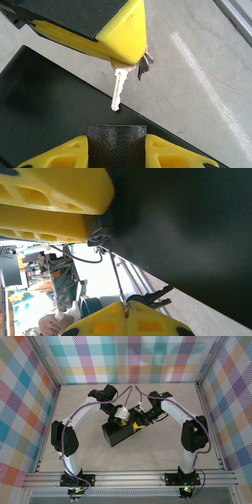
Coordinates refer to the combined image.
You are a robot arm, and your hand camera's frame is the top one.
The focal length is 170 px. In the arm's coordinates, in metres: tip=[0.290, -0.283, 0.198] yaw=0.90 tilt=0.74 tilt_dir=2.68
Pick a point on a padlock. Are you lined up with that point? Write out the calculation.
Padlock: pixel (116, 151)
Where the gripper would land if it went straight down: (117, 146)
Gap right in the picture: about 0.001 m
Gap up in the picture: about -0.002 m
Picture right, in the arm's axes = (cos(yaw), sin(yaw)) = (cos(0.90), sin(0.90)) = (0.622, 0.783)
Picture up, in the arm's axes = (-sin(yaw), cos(yaw)) = (-0.783, 0.622)
Move = gap right * picture right + gap up * picture up = 0.001 * (0.622, 0.783) + (-0.002) * (-0.783, 0.622) = (0.002, 0.000) m
Target = tip + move = (0.290, -0.283) + (0.002, 0.000) = (0.292, -0.283) m
Distance to move = sqrt(0.002^2 + 0.000^2) = 0.002 m
Lined up (within 0.02 m)? 0.002 < 0.02, so yes
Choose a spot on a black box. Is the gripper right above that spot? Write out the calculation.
Black box: pixel (32, 108)
Where the gripper would land if it went straight down: (117, 146)
Gap right in the picture: about -0.061 m
Gap up in the picture: about 0.023 m
Picture right, in the arm's axes = (cos(yaw), sin(yaw)) = (cos(0.90), sin(0.90)) = (0.622, 0.783)
Picture up, in the arm's axes = (-sin(yaw), cos(yaw)) = (-0.783, 0.622)
Move = gap right * picture right + gap up * picture up = -0.061 * (0.622, 0.783) + 0.023 * (-0.783, 0.622) = (-0.056, -0.033) m
Target = tip + move = (0.290, -0.283) + (-0.056, -0.033) = (0.234, -0.316) m
Distance to move = sqrt((-0.056)^2 + (-0.033)^2) = 0.065 m
Lined up (within 0.02 m)? 0.065 >= 0.02, so no
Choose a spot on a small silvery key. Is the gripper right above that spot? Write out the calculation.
Small silvery key: pixel (118, 86)
Where the gripper would land if it went straight down: (117, 146)
Gap right in the picture: about 0.001 m
Gap up in the picture: about 0.034 m
Picture right, in the arm's axes = (cos(yaw), sin(yaw)) = (cos(0.90), sin(0.90)) = (0.622, 0.783)
Picture up, in the arm's axes = (-sin(yaw), cos(yaw)) = (-0.783, 0.622)
Move = gap right * picture right + gap up * picture up = 0.001 * (0.622, 0.783) + 0.034 * (-0.783, 0.622) = (-0.026, 0.022) m
Target = tip + move = (0.290, -0.283) + (-0.026, 0.022) = (0.264, -0.261) m
Distance to move = sqrt((-0.026)^2 + 0.022^2) = 0.034 m
Lined up (within 0.02 m)? 0.034 >= 0.02, so no
